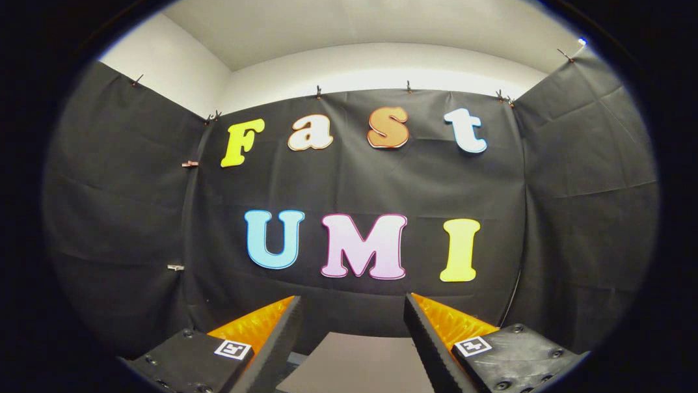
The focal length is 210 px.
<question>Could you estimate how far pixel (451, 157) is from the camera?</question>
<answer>~847 mm</answer>
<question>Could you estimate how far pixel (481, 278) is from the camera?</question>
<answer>~684 mm</answer>
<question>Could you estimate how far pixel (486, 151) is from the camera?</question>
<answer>~814 mm</answer>
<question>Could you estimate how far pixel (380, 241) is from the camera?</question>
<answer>~826 mm</answer>
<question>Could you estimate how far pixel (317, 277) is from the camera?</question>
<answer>~837 mm</answer>
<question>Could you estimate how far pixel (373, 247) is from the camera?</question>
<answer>~827 mm</answer>
